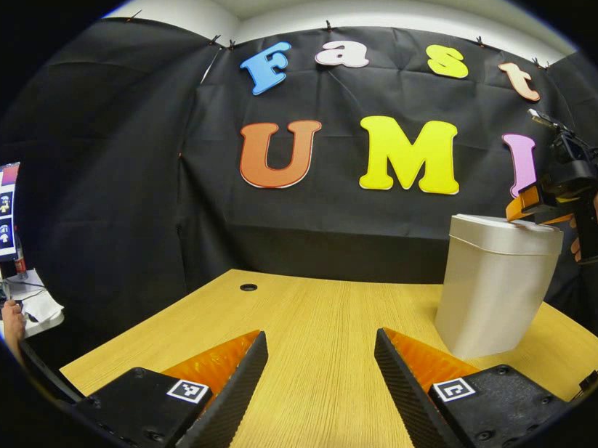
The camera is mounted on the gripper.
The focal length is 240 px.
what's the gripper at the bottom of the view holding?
it isn't holding anything, its jaws are open and empty.
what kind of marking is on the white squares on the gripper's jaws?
black and white square tag patterns
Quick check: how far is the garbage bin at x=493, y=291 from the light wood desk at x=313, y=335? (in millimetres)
approx. 330 millimeters
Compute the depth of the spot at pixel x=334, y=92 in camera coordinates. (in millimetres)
approx. 712 millimeters
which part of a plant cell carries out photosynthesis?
the chloroplast
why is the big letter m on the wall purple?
it's actually yellow
